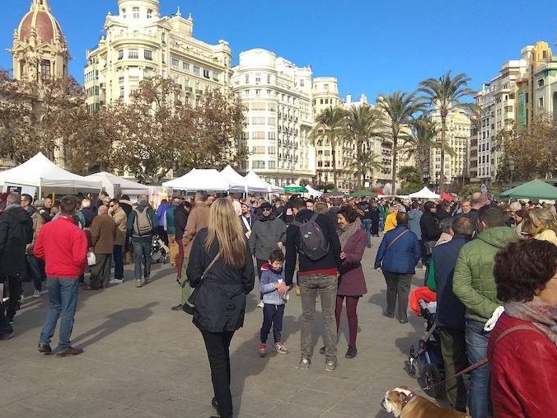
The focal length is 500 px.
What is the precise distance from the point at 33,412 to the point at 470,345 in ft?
12.5

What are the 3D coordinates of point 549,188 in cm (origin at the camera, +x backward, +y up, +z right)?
(-1996, 80, 1047)

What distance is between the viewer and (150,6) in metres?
72.6

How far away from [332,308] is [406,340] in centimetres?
202

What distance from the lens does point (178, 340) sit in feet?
22.7

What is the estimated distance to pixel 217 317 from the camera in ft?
13.3

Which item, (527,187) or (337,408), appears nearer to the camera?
(337,408)

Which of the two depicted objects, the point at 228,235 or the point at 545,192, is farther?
the point at 545,192

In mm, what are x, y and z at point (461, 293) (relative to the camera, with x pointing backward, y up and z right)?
(-4010, -663, 1430)

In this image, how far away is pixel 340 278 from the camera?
249 inches

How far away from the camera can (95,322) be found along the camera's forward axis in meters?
7.86

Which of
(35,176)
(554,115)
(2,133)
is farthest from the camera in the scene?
(554,115)

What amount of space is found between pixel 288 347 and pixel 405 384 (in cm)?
180

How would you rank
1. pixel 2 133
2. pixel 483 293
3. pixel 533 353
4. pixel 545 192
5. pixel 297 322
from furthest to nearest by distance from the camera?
1. pixel 2 133
2. pixel 545 192
3. pixel 297 322
4. pixel 483 293
5. pixel 533 353

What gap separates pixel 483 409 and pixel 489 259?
3.73 feet

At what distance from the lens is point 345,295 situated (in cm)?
631

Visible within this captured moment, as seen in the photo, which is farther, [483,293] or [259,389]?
[259,389]

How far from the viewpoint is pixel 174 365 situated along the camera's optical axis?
5.84 m

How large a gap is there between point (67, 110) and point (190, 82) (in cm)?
4249

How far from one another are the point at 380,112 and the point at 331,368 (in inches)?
1727

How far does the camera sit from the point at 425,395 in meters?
5.16

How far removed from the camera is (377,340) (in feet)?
23.5

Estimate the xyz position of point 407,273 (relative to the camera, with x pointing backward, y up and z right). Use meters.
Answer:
(-8.09, -1.02, 2.04)
